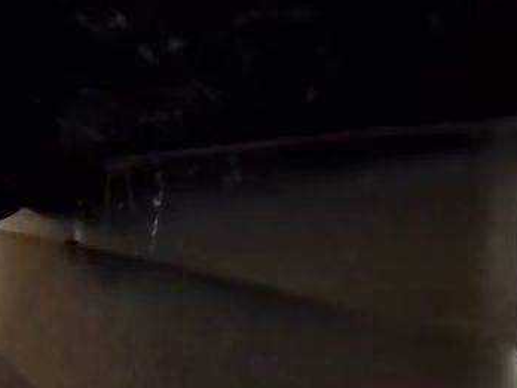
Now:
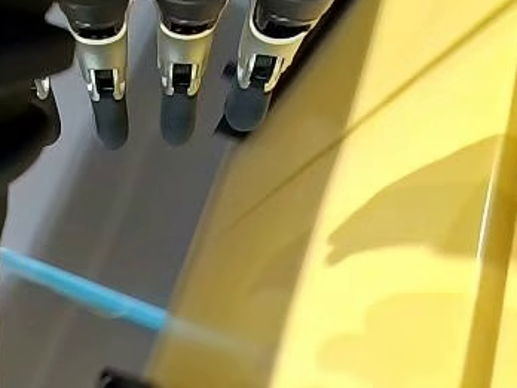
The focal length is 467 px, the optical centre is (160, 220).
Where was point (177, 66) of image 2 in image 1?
moved
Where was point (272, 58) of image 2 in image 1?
moved
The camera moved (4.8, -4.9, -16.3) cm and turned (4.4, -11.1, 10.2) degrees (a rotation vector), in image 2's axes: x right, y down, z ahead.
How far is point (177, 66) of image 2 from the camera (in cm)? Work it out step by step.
In image 1: it moved, so can't triangulate
Estimated depth ~ 17.0 cm
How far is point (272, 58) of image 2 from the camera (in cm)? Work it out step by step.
In image 1: it moved, so can't triangulate
Estimated depth ~ 14.8 cm
